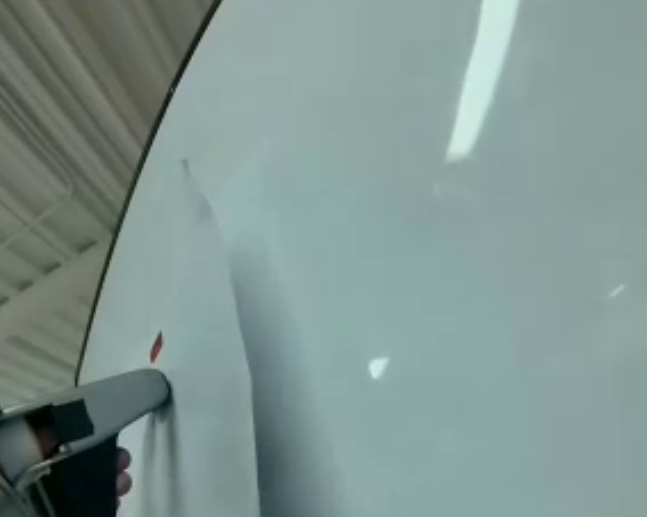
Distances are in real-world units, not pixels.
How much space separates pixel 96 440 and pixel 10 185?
199.6cm

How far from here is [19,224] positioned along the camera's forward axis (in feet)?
5.037

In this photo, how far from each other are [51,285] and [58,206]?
0.588 metres

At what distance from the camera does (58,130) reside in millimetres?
1389

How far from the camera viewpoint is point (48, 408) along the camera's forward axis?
12.3cm

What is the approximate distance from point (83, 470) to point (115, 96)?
69.85 inches

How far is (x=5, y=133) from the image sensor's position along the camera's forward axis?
1.241 metres

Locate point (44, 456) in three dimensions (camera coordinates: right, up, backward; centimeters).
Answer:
(-13.6, -9.0, -11.4)

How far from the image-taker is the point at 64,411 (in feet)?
0.421

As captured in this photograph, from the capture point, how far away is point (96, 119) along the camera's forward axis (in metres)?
1.462

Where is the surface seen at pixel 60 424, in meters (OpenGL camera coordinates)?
(-0.128, -0.075, -0.123)

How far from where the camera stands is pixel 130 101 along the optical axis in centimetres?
149.7

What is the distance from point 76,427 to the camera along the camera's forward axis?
0.426ft

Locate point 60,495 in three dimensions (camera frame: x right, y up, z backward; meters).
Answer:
(-0.153, -0.131, -0.130)

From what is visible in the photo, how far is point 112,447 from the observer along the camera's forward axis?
0.164 metres

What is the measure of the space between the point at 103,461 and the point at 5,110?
1.835m
